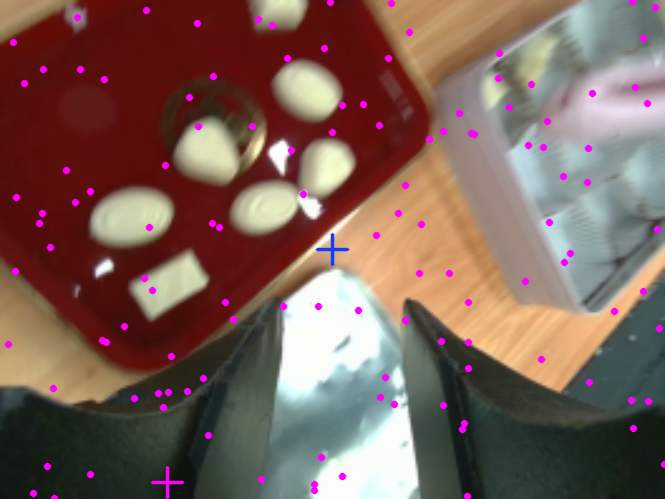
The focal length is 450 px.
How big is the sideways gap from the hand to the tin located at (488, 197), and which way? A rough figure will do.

10 centimeters to the right.

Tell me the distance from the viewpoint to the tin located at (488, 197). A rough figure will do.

Approx. 30 centimeters.

